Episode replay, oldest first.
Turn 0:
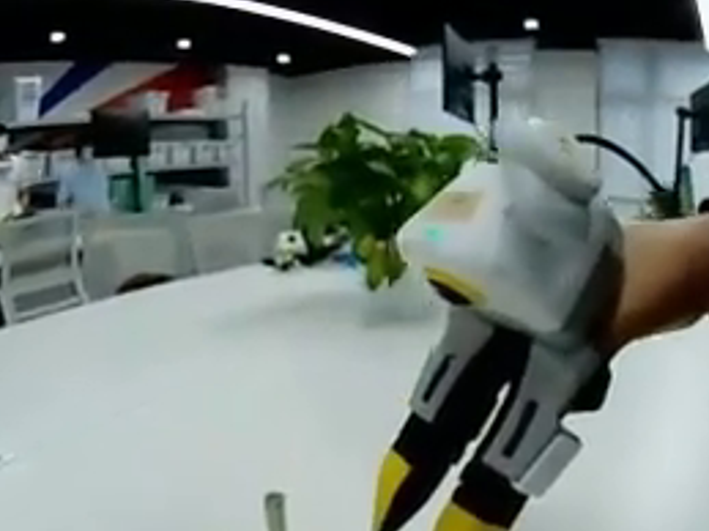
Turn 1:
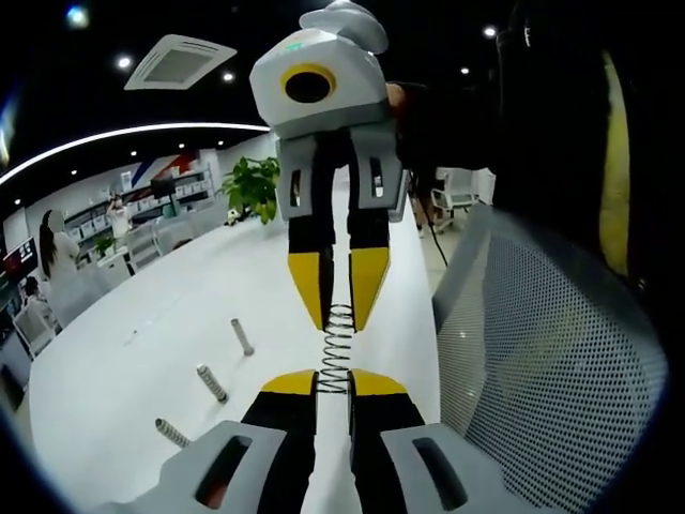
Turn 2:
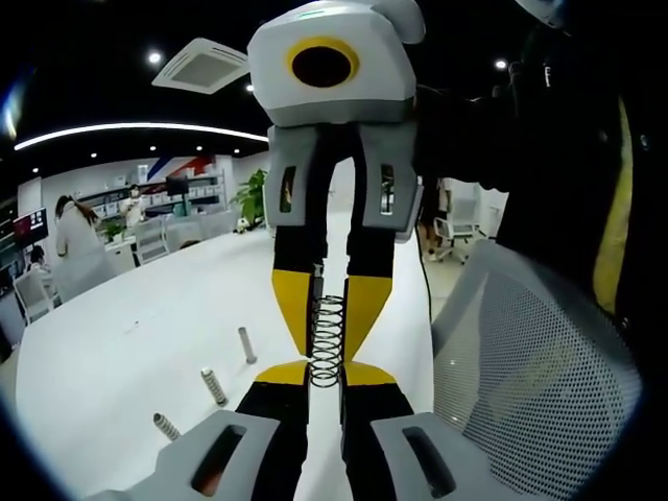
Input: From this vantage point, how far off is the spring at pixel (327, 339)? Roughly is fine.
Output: Somewhere near 11 cm.
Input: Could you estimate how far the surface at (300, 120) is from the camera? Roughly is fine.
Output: Looks like 10 cm.
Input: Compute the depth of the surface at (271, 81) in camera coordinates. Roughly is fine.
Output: I'd estimate 7 cm.
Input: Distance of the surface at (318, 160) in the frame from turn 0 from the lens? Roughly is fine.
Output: I'd estimate 93 cm.
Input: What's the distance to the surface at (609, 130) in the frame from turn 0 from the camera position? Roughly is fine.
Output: Around 527 cm.
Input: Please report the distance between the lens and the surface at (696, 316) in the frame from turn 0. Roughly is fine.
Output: Somewhere near 25 cm.
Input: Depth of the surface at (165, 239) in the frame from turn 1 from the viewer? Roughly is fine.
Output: Estimated at 204 cm.
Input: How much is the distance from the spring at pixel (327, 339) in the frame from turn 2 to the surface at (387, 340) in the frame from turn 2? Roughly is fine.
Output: I get 24 cm.
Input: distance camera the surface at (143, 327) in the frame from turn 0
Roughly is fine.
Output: I'd estimate 95 cm.
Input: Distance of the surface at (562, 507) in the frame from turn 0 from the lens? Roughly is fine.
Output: Looks like 37 cm.
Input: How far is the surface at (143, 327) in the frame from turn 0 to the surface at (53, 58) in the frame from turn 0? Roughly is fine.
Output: Somewhere around 556 cm.
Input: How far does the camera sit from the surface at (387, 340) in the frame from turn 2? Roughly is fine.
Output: Approximately 32 cm.
